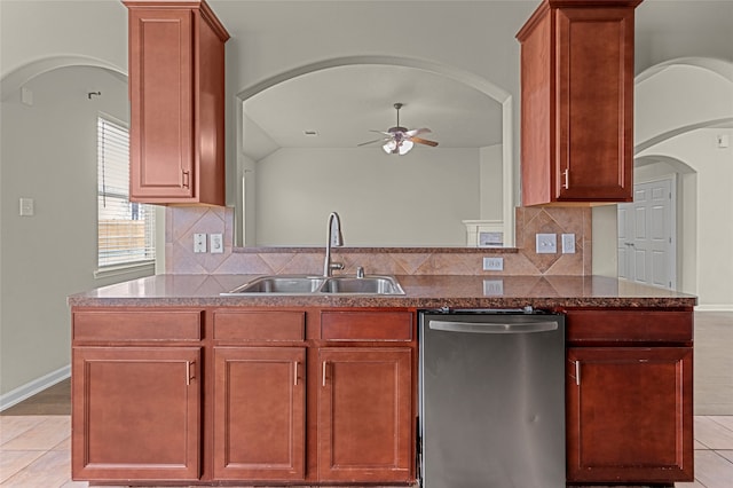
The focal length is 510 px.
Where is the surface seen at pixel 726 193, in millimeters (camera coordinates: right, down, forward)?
(5219, -738, 7328)

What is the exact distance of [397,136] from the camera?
6.05 metres

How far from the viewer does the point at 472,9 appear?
2.91 m

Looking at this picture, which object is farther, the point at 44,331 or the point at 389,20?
the point at 44,331

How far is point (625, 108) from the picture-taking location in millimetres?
2389

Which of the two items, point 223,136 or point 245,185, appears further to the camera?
point 245,185

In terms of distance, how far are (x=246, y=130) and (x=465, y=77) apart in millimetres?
4906

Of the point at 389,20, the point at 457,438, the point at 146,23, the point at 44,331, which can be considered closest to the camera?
the point at 457,438

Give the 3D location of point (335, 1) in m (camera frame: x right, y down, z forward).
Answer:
(-0.18, -1.39, 2.91)

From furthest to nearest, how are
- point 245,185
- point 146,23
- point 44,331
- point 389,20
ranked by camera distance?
point 245,185 > point 44,331 > point 389,20 > point 146,23

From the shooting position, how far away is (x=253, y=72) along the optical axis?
2914mm

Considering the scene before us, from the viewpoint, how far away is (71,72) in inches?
153

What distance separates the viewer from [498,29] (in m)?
2.91

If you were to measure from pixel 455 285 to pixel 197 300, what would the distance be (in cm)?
119

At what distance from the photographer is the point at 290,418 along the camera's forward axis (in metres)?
2.12

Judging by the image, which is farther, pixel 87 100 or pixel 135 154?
pixel 87 100

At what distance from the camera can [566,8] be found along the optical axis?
7.80ft

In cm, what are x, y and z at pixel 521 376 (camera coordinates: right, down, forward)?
(63, 53, 204)

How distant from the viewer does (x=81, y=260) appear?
4.17 m

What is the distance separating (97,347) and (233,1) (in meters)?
2.02

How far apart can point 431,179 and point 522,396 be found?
7309mm

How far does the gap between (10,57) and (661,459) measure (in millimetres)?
3912

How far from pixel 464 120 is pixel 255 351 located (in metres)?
5.64
